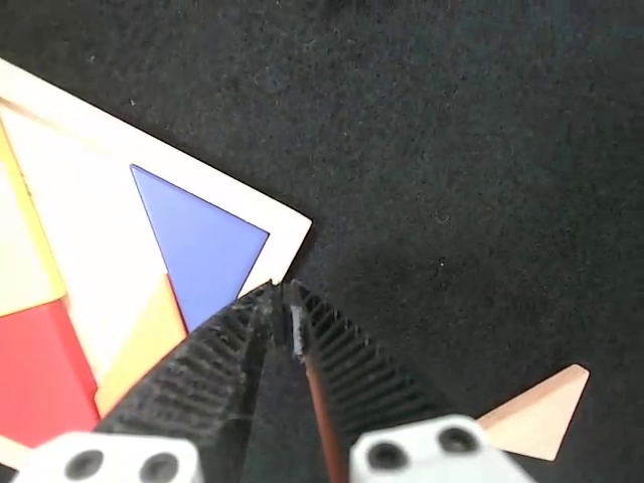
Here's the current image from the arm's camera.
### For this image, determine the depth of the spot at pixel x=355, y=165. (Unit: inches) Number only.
6

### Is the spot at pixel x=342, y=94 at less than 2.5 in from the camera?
No

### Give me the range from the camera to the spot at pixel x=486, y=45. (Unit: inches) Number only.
6

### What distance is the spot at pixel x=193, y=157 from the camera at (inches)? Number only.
6

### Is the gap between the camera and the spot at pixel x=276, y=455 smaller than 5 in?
No

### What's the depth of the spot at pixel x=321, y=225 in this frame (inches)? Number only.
6

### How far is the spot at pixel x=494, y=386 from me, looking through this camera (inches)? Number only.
7

